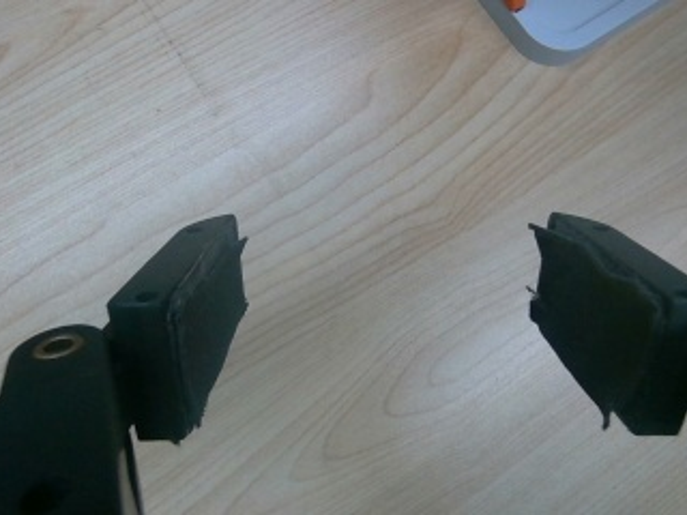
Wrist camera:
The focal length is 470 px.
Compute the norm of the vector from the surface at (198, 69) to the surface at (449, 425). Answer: About 0.191 m.
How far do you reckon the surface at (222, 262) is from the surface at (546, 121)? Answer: Around 0.182 m, point to point.
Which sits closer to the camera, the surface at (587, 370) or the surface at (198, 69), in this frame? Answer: The surface at (587, 370).
